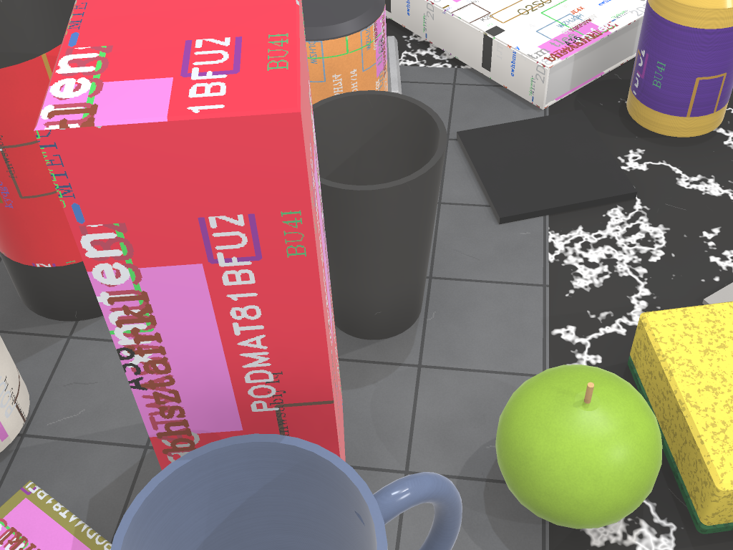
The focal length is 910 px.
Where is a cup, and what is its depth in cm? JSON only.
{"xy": [378, 216], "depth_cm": 38.1}
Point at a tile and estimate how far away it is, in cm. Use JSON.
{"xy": [544, 166], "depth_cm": 53.1}
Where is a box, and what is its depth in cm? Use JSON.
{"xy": [200, 213], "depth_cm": 24.5}
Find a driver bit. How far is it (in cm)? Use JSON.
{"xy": [393, 65], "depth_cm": 60.6}
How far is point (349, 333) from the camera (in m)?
0.453
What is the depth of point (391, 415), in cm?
42.0
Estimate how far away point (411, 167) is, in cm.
42.9
